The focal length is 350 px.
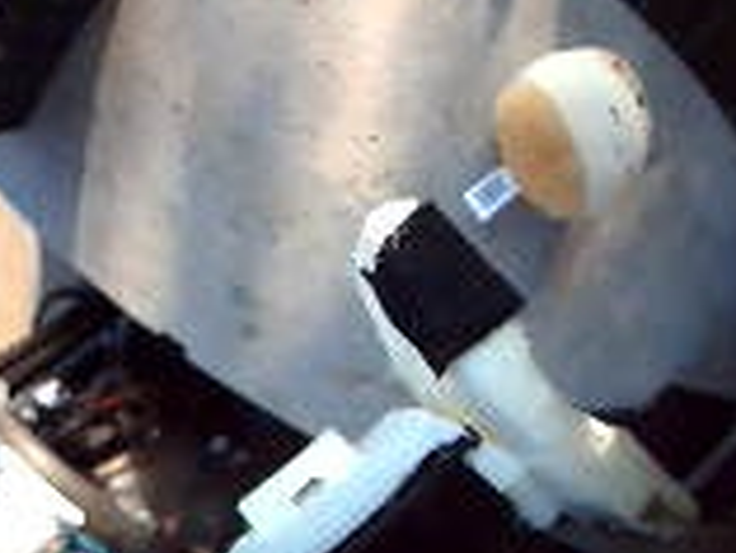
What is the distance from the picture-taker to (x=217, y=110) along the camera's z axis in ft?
0.933

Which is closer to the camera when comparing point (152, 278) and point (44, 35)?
point (44, 35)

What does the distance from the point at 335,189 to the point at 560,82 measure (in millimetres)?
203

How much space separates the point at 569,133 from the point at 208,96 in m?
0.302

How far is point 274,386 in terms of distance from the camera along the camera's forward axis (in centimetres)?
43.5

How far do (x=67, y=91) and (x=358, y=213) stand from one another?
0.359 m

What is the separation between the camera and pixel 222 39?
25.5 centimetres

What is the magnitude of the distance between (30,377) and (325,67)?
51.7 cm

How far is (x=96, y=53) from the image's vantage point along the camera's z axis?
25.0 cm

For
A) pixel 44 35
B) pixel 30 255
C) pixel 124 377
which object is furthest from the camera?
pixel 30 255

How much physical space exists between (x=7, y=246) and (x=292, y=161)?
150.7 centimetres

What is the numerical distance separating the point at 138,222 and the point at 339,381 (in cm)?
29.3

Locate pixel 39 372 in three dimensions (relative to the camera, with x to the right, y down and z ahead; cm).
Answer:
(-40.8, 16.4, 35.0)

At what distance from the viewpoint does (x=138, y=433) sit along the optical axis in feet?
1.723

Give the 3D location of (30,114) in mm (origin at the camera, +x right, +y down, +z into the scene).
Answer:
(-411, -174, 276)

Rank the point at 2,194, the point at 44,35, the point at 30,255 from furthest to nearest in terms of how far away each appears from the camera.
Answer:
the point at 30,255, the point at 2,194, the point at 44,35

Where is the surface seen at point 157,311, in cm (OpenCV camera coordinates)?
(-25.2, 5.7, 39.7)

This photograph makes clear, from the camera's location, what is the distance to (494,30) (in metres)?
0.260

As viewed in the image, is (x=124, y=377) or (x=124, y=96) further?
(x=124, y=377)

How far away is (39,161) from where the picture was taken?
12.13 inches

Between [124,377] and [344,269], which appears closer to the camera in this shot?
[344,269]

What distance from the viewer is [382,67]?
27.2 cm

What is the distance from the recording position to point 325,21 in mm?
253
